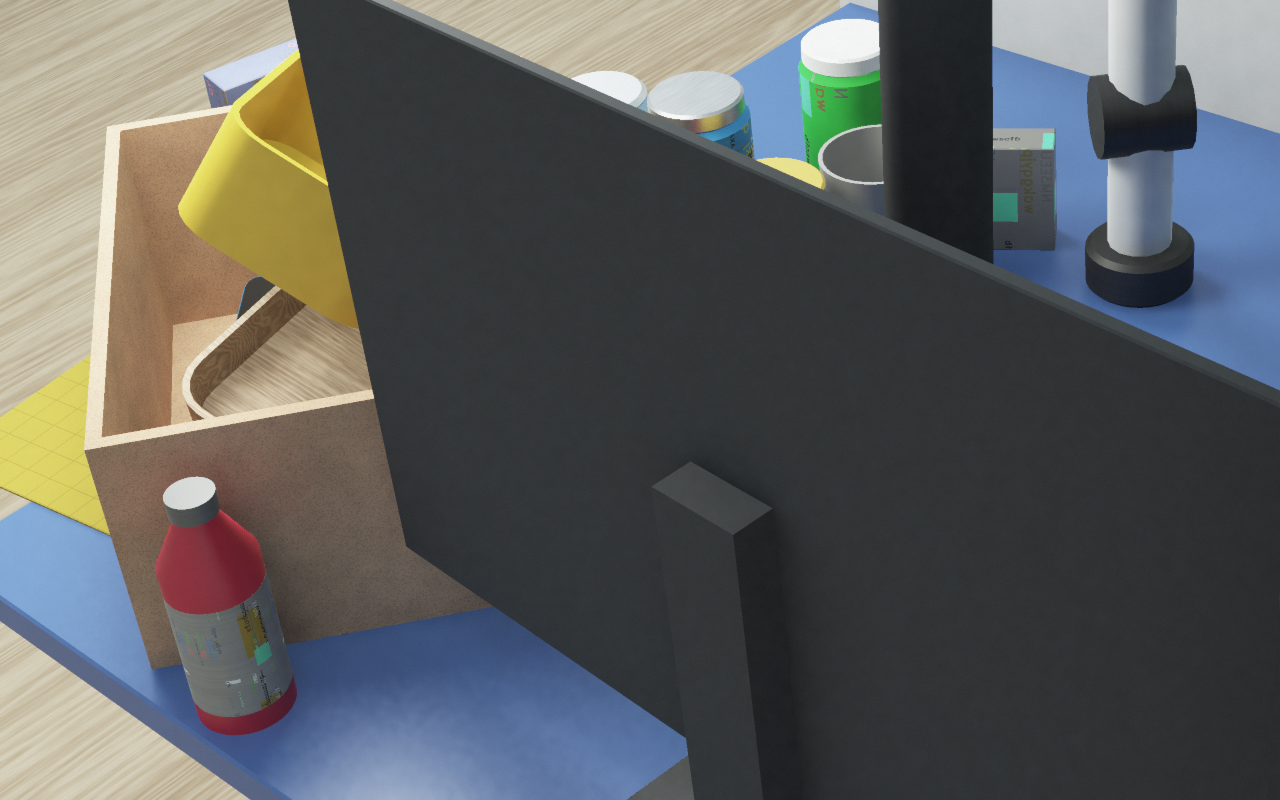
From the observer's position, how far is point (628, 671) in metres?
1.270

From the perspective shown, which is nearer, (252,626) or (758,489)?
(758,489)

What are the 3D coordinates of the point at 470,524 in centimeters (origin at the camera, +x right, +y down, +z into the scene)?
(-9.5, 7.0, 133.3)

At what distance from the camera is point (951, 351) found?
929mm

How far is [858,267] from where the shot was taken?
949 mm

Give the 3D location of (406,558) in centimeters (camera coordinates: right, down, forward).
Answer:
(-14.2, 9.7, 144.8)

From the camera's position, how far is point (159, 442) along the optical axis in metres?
1.374

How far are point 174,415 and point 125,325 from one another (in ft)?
0.495

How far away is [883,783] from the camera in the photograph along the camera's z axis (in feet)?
3.682

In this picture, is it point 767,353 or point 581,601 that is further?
point 581,601

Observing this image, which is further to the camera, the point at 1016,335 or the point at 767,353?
the point at 767,353

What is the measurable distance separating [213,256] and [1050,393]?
3.238ft

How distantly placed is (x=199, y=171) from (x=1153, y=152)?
638 mm

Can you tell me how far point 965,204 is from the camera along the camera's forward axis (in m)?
1.114

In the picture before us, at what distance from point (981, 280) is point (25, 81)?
3.198 metres

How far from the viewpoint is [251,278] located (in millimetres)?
1772

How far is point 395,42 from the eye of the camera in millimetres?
1145

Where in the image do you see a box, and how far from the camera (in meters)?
(1024, 189), 1.715 meters
